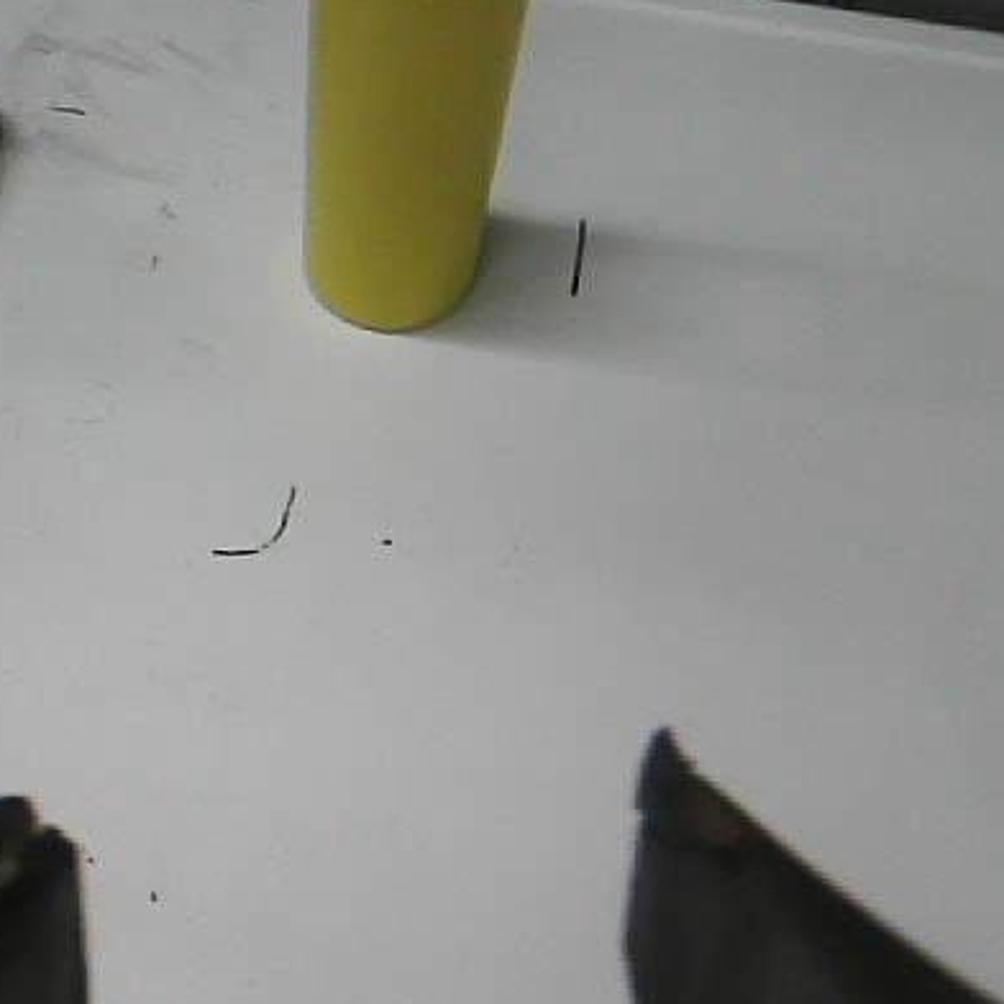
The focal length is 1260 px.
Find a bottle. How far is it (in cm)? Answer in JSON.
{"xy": [418, 26], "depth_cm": 32.4}
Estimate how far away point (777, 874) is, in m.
0.09
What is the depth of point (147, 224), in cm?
48.1
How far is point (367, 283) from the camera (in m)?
0.43
